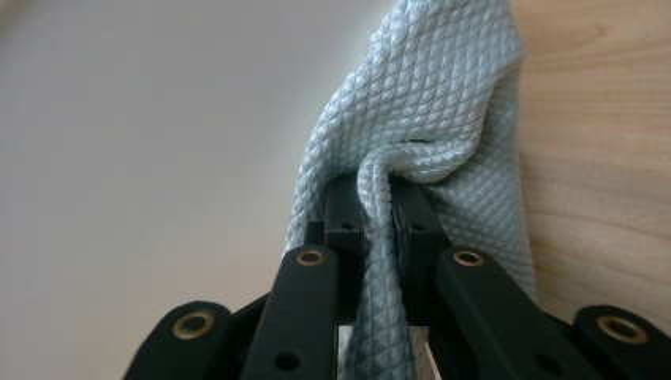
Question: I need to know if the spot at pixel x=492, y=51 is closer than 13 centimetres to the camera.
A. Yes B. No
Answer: A

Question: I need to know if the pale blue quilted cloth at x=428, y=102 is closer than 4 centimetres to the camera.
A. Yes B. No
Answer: B

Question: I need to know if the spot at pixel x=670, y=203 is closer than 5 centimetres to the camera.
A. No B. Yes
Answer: A

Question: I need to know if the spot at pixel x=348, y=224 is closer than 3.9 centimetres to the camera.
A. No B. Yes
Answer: A

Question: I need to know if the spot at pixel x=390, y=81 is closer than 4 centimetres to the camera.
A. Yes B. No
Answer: B

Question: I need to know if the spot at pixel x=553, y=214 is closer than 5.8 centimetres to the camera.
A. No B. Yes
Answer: A

